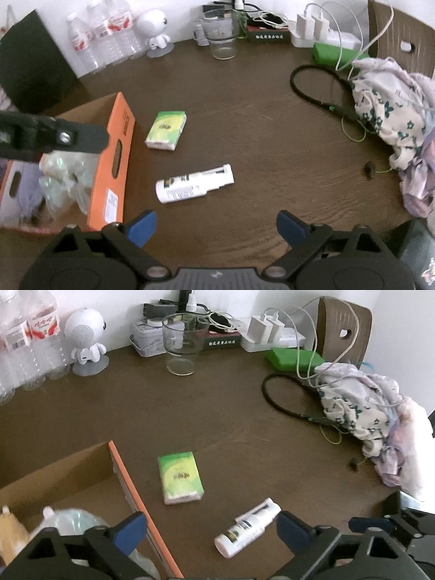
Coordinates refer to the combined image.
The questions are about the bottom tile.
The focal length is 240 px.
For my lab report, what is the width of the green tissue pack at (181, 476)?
2 in
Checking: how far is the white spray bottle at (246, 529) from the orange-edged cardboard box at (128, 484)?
6 in
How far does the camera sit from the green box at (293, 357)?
20 in
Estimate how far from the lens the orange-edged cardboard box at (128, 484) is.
9 in
